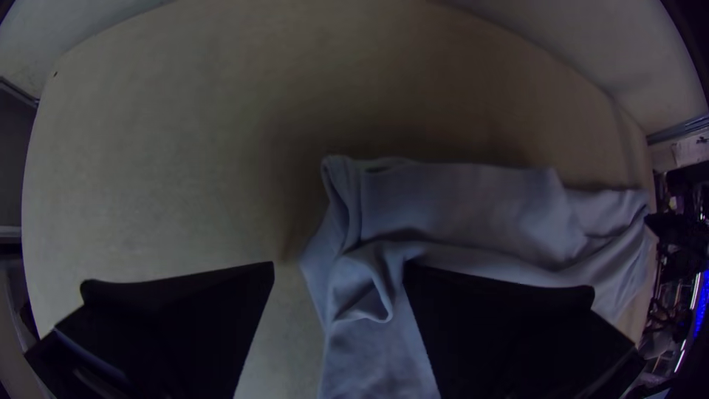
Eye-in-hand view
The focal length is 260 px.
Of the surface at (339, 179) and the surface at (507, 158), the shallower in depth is the surface at (339, 179).
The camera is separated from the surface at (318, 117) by 0.14 metres.
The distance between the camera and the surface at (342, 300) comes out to 0.11 metres.
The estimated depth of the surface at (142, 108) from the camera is 0.12 metres.
